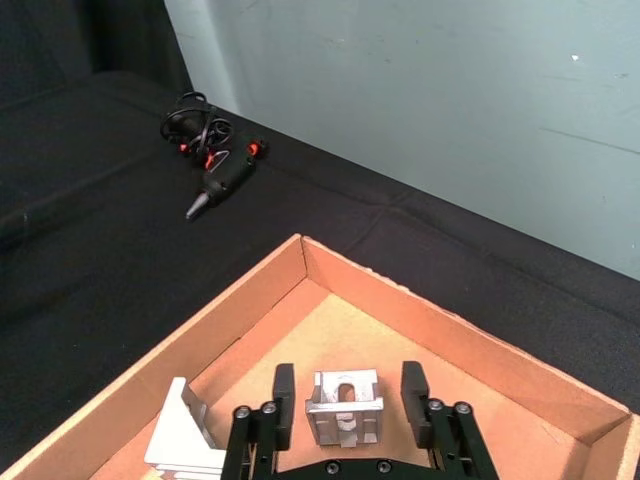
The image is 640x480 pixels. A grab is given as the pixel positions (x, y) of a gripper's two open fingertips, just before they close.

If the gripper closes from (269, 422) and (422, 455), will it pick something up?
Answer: Yes

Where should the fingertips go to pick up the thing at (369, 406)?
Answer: [[269, 419], [423, 445]]

